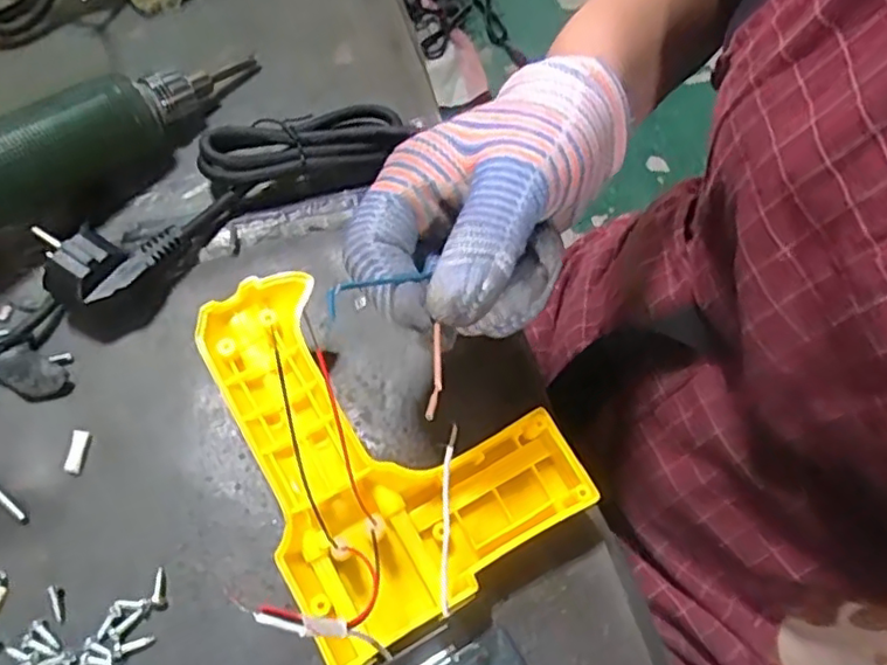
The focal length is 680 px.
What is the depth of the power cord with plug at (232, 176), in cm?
32.6
